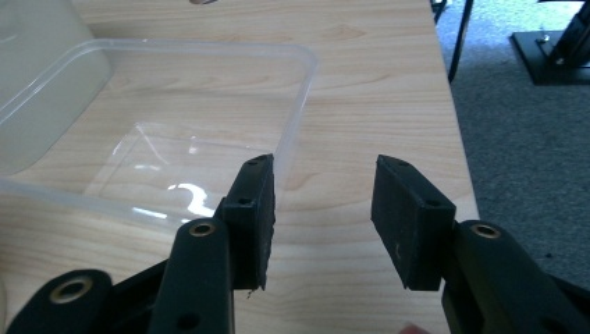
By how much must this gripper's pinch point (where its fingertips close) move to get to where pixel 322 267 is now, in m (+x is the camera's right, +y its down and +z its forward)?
(0.006, 0.046, 0.045)

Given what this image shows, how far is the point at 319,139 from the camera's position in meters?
0.209

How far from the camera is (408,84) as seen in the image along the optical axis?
0.756 ft

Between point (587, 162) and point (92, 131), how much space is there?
1162 millimetres

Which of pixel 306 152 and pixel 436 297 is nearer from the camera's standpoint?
pixel 436 297

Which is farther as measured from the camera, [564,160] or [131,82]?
[564,160]

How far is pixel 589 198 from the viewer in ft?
2.584

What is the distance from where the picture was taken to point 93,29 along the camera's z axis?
0.358 m

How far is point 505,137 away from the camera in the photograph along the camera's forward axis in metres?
0.933

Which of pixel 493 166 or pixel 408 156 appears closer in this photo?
pixel 408 156

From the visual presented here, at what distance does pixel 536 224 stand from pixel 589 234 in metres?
0.109

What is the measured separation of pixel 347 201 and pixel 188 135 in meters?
0.128

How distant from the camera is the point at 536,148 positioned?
89.5cm

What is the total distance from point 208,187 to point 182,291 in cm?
14.9

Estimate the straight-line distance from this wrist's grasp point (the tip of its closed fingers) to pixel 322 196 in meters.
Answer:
0.071

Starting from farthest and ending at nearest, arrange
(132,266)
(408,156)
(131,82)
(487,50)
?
1. (487,50)
2. (131,82)
3. (408,156)
4. (132,266)

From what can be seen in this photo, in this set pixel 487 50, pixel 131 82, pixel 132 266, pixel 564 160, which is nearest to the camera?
pixel 132 266

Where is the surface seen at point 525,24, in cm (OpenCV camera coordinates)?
(95.8, -59.1, 124.6)

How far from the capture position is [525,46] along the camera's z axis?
1132 mm

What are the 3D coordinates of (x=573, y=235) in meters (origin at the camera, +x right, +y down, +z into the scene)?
(0.687, 0.170, 0.739)

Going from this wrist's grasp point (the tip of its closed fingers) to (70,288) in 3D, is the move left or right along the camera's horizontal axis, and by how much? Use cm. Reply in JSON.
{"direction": "left", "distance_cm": 5.1}

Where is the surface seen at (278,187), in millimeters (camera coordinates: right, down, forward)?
(-10, 13, 190)

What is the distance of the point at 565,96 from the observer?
3.268ft

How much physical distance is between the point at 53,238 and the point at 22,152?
8.7 centimetres

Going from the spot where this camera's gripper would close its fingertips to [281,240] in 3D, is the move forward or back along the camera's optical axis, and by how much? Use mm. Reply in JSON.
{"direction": "forward", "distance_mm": 56}

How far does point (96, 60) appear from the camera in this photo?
0.273m

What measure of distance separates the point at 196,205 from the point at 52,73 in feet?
0.553
